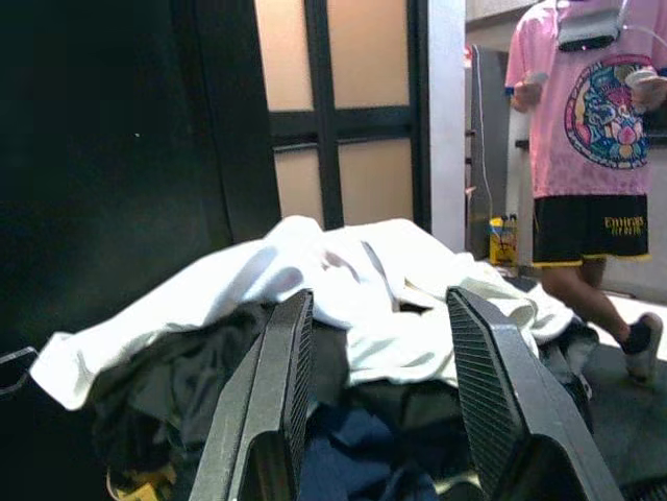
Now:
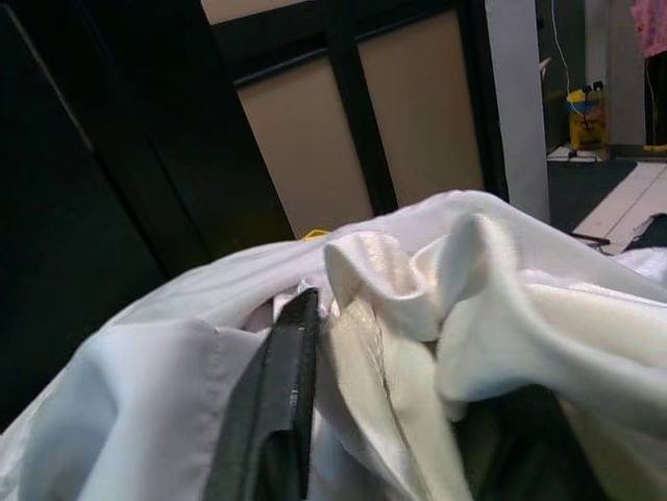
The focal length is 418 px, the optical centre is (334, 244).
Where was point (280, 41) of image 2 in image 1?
[288, 132]
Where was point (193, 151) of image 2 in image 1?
[241, 185]
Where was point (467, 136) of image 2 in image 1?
hidden
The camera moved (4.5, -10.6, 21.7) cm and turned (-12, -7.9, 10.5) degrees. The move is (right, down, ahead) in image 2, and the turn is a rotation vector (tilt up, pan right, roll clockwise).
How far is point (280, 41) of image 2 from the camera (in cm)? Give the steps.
In image 1: (288, 132)
Lens distortion: small
With the camera's turn undone = (288, 132) rotated by (12, 7.9, -10.5) degrees = (315, 39)
Parallax in x = 315 - 280 = 35 px
Pixels from centre = 315 - 334 = -19 px
Depth = (focal length × move right - pixels from centre × move ahead) / parallax = (418 × 4.5 - (-19) × 21.7) / 35 = (1881 - (-412.3)) / 35 = 2293.3 / 35 = 65.5 cm
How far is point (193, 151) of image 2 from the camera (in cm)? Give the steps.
In image 1: (241, 185)
Lens distortion: small
With the camera's turn undone = (241, 185) rotated by (12, 7.9, -10.5) degrees = (279, 108)
Parallax in x = 279 - 193 = 86 px
Pixels from centre = 279 - 334 = -55 px
Depth = (focal length × move right - pixels from centre × move ahead) / parallax = (418 × 4.5 - (-55) × 21.7) / 86 = (1881 - (-1193.5)) / 86 = 3074.5 / 86 = 35.8 cm
